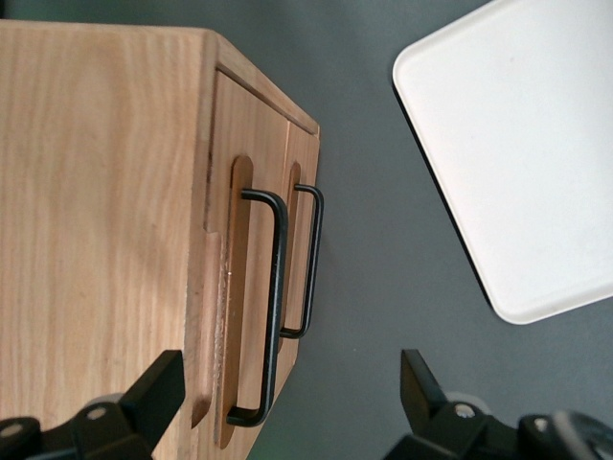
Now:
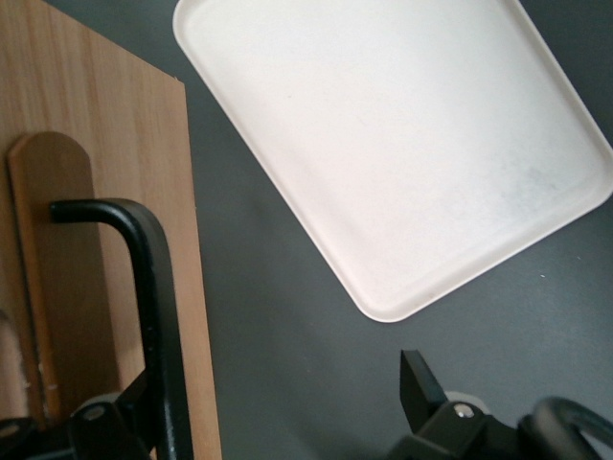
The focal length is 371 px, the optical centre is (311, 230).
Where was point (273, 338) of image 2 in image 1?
[415, 320]
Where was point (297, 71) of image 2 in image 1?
[483, 119]
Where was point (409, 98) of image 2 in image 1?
[569, 155]
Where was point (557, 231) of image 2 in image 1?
out of view
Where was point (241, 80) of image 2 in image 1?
[437, 118]
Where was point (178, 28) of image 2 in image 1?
[396, 71]
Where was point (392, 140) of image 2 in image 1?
[548, 185]
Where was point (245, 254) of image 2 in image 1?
[408, 251]
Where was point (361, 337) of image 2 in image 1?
[488, 332]
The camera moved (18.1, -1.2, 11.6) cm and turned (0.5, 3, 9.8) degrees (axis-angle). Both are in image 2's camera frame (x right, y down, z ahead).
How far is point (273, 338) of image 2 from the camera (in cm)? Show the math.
In image 1: (415, 320)
Lens distortion: small
With the camera's turn undone = (415, 320) rotated by (-0.5, -3, -9.8) degrees = (408, 305)
Parallax in x = 408 − 273 = 135 px
Pixels from centre = 408 − 311 = 97 px
Depth = (focal length × move right − pixels from centre × move ahead) / parallax = (371 × 18.1 − 97 × 11.6) / 135 = (6715.1 − 1125.2) / 135 = 5589.9 / 135 = 41.4 cm
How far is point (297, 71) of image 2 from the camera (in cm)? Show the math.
In image 1: (483, 119)
Lens distortion: small
With the camera's turn undone = (483, 119) rotated by (-0.5, -3, -9.8) degrees = (439, 99)
Parallax in x = 439 − 297 = 142 px
Pixels from centre = 439 − 311 = 128 px
Depth = (focal length × move right − pixels from centre × move ahead) / parallax = (371 × 18.1 − 128 × 11.6) / 142 = (6715.1 − 1484.8) / 142 = 5230.3 / 142 = 36.8 cm
